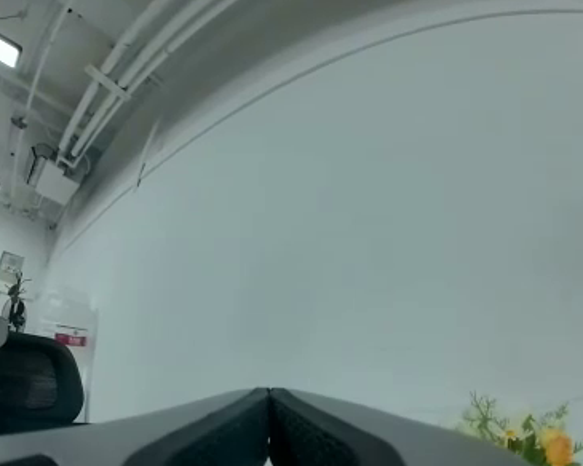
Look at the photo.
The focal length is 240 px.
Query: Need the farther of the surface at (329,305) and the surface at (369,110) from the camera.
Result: The surface at (369,110)
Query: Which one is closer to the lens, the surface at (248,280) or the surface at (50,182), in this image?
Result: The surface at (248,280)
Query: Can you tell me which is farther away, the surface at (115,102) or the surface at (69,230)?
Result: The surface at (69,230)
